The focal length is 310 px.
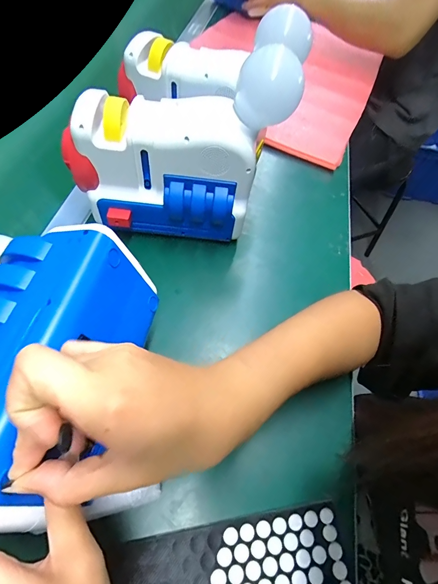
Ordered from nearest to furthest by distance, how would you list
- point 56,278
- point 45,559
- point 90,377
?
point 90,377
point 45,559
point 56,278

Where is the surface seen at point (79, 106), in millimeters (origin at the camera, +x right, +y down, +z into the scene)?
(-135, -179, 296)

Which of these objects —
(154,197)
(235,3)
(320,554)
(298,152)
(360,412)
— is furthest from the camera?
(235,3)

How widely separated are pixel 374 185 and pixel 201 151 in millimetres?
939

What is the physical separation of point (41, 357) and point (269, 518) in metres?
0.23

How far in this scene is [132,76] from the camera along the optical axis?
1.254ft

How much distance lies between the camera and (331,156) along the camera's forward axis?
1.638 feet

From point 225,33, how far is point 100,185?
60.4cm

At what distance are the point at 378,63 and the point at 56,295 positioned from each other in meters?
0.85

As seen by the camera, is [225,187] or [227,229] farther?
[227,229]

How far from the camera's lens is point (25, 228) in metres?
0.41

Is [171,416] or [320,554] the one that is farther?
[320,554]

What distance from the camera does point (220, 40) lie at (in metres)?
0.67

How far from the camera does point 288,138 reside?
1.680ft

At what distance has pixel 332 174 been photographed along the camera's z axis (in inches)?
19.38

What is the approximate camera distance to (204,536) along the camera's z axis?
0.24 metres

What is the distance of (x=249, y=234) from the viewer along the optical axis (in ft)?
1.37

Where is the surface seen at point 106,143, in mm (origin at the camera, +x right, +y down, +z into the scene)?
(-109, -144, 297)

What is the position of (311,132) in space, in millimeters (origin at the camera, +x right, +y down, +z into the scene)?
(157, -271, 520)

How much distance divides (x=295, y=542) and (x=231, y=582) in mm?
57

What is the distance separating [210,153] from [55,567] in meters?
0.31

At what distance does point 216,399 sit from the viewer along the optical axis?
16.0 centimetres
